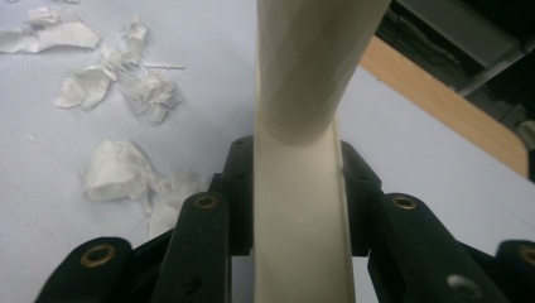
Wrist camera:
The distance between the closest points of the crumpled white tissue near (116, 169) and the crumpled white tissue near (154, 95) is 1.9 centimetres.
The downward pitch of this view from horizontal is 58 deg.
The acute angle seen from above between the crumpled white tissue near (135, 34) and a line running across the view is 85 deg.
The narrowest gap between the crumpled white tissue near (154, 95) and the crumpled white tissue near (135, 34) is 1.1 centimetres.
